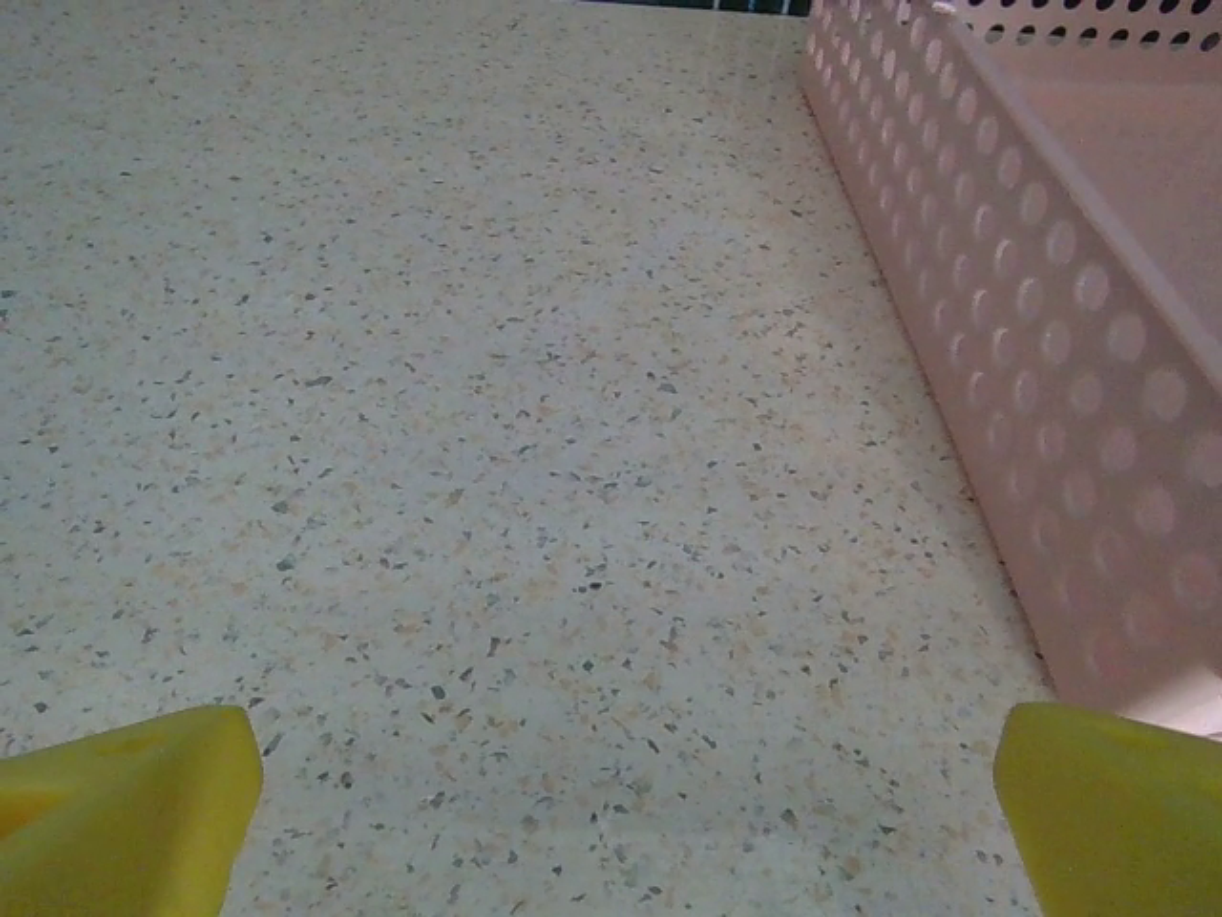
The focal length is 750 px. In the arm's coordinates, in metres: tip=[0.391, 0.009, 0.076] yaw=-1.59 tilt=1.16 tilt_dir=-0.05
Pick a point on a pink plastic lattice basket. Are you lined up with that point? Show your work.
Pink plastic lattice basket: at (1011, 325)
Where the gripper would land if lowered straight down: (600, 862)
Offset right in the picture ≈ 0.094 m
Offset up in the picture ≈ 0.106 m
Picture right, in the arm's axes = (cos(yaw), sin(yaw)) = (cos(-1.59), sin(-1.59)) = (-0.019, -1.000)
Picture up, in the arm's axes = (-sin(yaw), cos(yaw)) = (1.000, -0.019)
Move = offset right × picture right + offset up × picture up = 0.094 × (-0.019, -1.000) + 0.106 × (1.000, -0.019) = (0.104, -0.096) m
Goal = tip + move = (0.391, 0.009) + (0.104, -0.096) = (0.495, -0.087) m
Length of the move = √(0.104² + (-0.096)²) = 0.142 m
Lined up (within 0.02 m)? 0.142 ≥ 0.02, so no
